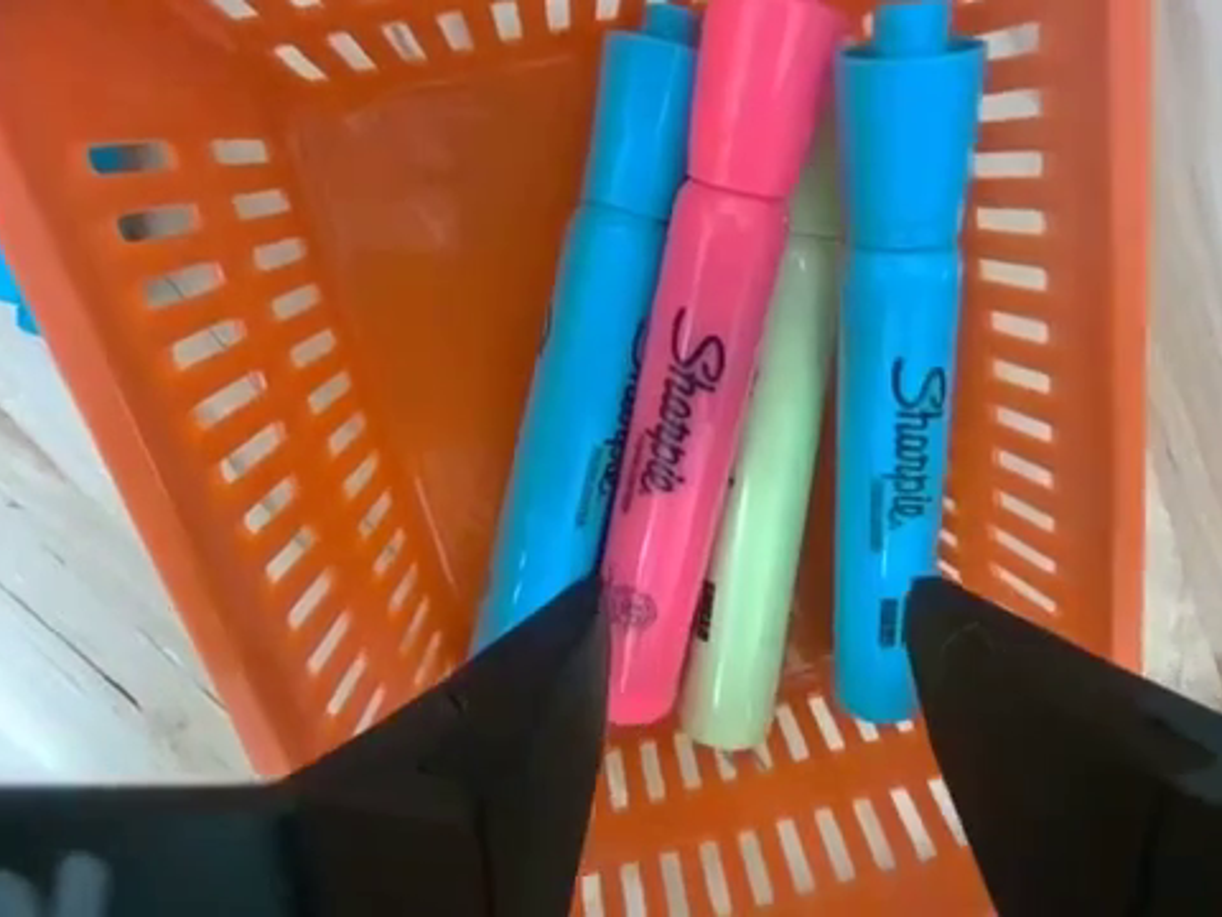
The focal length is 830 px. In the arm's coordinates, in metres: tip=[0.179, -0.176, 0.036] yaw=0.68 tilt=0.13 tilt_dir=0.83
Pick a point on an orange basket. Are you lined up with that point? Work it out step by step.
Orange basket: pixel (245, 383)
Where the gripper would land: (725, 527)
Error right in the image ≈ -0.064 m
Error up in the image ≈ 0.029 m
Image right, in the arm's axes = (cos(yaw), sin(yaw)) = (cos(0.68), sin(0.68)) = (0.778, 0.629)
Image up, in the arm's axes = (-sin(yaw), cos(yaw)) = (-0.629, 0.778)
Move = error right × image right + error up × image up = -0.064 × (0.778, 0.629) + 0.029 × (-0.629, 0.778) = (-0.068, -0.018) m
Goal = tip + move = (0.179, -0.176) + (-0.068, -0.018) = (0.111, -0.194) m
Length of the move = √((-0.068)² + (-0.018)²) = 0.070 m
Lined up (within 0.02 m)? 0.070 ≥ 0.02, so no
